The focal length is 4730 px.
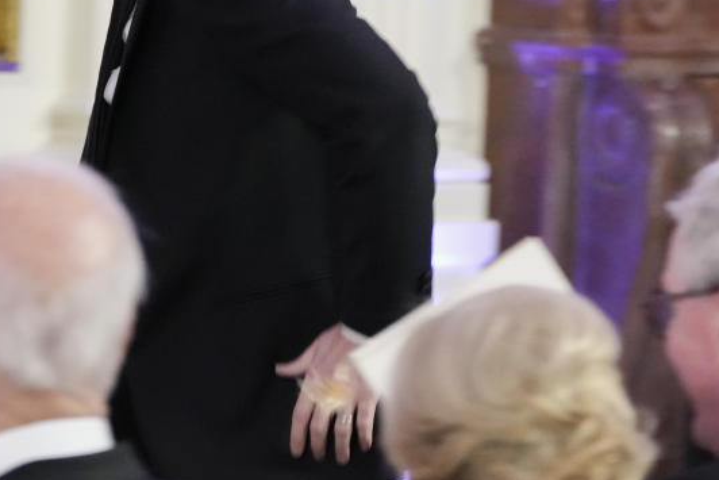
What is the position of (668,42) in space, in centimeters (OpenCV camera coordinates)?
(73, -47, 1123)

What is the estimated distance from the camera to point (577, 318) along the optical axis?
4.38 metres

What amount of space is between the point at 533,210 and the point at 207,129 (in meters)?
4.90

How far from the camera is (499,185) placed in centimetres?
1179

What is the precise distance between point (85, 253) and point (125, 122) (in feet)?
9.68

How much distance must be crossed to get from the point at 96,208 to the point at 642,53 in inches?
284

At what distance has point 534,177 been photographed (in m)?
11.6

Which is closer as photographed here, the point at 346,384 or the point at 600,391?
the point at 600,391

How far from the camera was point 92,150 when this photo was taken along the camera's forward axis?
6.98 meters

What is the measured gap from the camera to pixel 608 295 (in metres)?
11.2

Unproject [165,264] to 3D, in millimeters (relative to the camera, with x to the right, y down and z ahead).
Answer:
(-277, 35, 6756)

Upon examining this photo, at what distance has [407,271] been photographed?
6522 millimetres

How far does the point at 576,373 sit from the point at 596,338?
0.28ft

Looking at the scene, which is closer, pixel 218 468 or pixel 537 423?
pixel 537 423

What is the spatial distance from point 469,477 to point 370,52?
2.18 metres

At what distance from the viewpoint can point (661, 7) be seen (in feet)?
36.8

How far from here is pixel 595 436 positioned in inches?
171

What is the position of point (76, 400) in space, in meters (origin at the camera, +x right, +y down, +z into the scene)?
(-0.24, 0.14, 3.99)

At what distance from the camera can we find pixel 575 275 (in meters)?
11.4

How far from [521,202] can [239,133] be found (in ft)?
16.3

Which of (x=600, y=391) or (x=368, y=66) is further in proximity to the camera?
(x=368, y=66)
